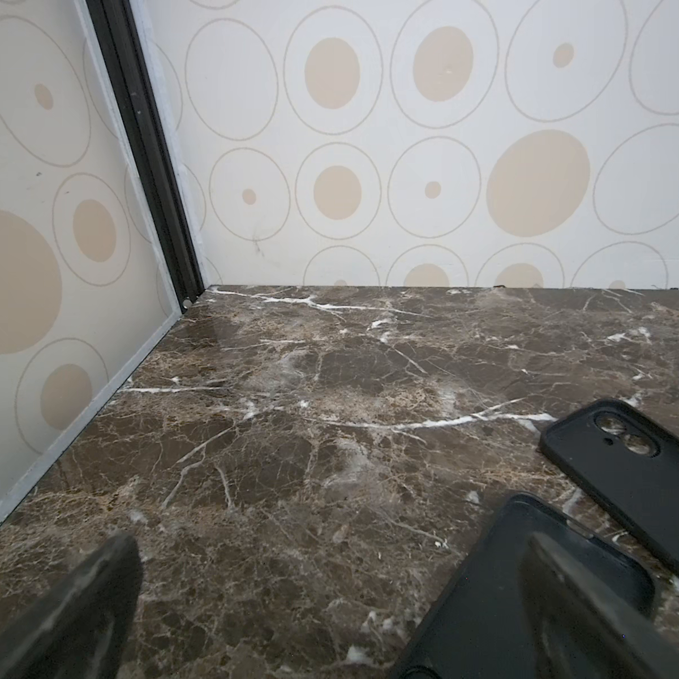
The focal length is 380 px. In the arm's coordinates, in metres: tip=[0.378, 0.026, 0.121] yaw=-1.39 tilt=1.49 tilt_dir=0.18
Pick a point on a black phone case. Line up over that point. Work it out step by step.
Black phone case: at (478, 600)
Going straight down, the gripper lands: below the picture
Offset right in the picture ≈ 0.068 m
Offset up in the picture ≈ 0.043 m
Picture right, in the arm's axes = (cos(yaw), sin(yaw)) = (cos(-1.39), sin(-1.39)) = (0.180, -0.984)
Picture up, in the arm's axes = (-sin(yaw), cos(yaw)) = (0.984, 0.180)
Move = offset right * picture right + offset up * picture up = 0.068 * (0.180, -0.984) + 0.043 * (0.984, 0.180) = (0.055, -0.059) m
Goal = tip + move = (0.378, 0.026) + (0.055, -0.059) = (0.433, -0.033) m
Distance to move = sqrt(0.055^2 + (-0.059)^2) = 0.081 m
Already lined up (within 0.02 m)? 0.081 >= 0.02, so no
